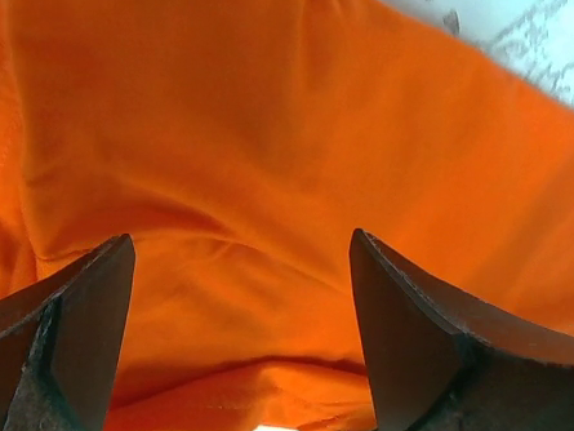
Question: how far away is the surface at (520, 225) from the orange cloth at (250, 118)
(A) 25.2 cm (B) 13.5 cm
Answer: B

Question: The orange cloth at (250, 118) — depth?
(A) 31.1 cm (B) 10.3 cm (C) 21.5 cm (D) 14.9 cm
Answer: D

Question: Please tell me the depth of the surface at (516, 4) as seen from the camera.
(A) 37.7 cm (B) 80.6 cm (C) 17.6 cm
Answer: C

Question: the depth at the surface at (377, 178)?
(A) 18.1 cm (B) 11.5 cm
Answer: A

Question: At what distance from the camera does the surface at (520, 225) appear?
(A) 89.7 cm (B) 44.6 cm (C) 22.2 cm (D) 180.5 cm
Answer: C

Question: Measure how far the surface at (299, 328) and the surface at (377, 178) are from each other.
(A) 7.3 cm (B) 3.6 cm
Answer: A

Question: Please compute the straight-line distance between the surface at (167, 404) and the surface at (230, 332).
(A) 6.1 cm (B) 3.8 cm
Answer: B

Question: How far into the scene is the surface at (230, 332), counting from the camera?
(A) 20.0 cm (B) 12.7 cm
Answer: A

